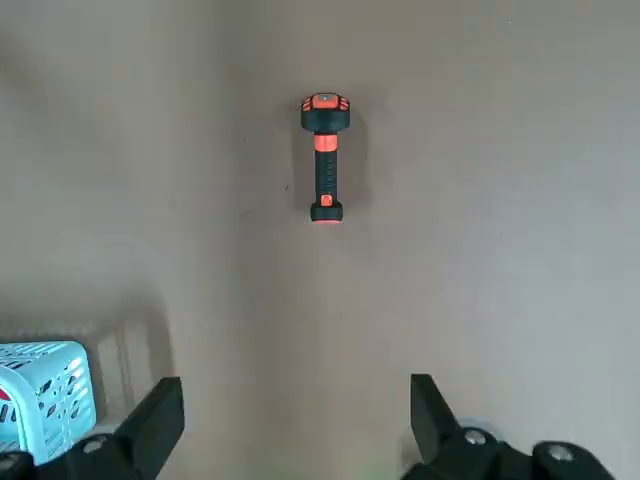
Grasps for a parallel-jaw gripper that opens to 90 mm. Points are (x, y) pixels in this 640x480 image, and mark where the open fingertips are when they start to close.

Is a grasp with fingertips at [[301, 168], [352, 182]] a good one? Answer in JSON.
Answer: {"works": true}

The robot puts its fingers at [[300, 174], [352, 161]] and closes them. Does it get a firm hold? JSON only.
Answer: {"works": true}

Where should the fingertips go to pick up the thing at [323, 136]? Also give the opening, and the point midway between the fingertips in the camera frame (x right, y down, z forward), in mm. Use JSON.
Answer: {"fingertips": [[308, 159], [343, 159]], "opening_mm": 52, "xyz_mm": [7, -121, 571]}

